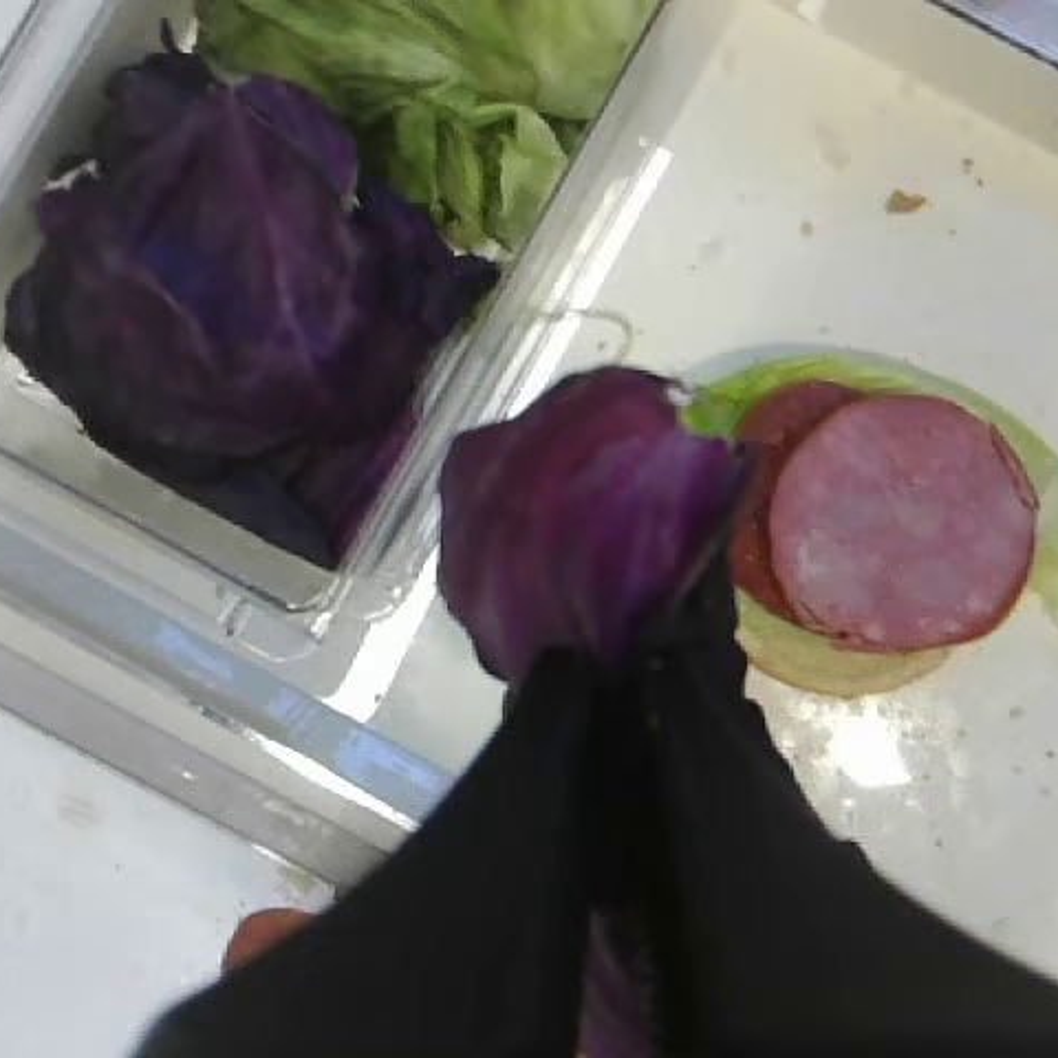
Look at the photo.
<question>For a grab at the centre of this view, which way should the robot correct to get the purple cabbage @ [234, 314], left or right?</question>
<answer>left</answer>
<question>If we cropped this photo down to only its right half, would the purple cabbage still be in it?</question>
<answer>no</answer>
